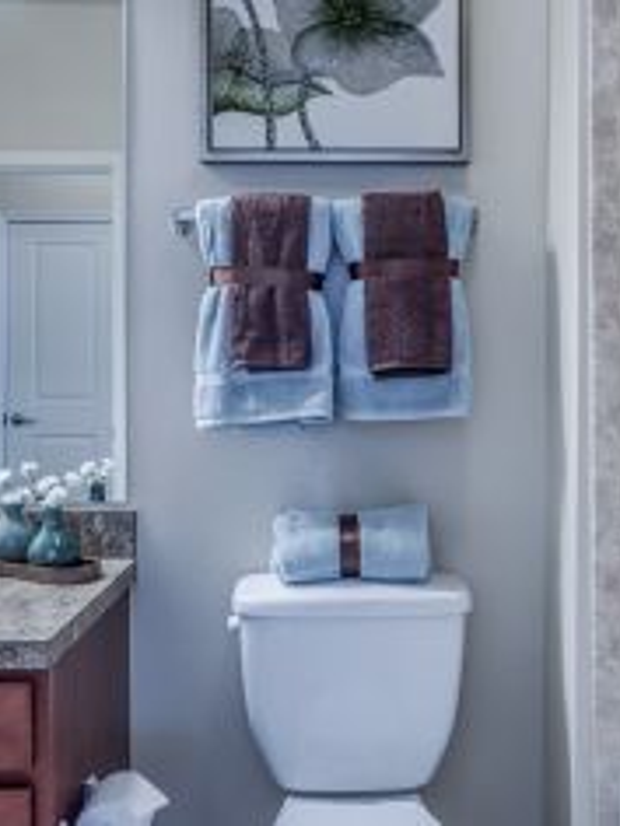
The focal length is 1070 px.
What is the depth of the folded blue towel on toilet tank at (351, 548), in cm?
199.8
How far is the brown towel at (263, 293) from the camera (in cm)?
199.1
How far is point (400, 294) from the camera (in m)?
1.999
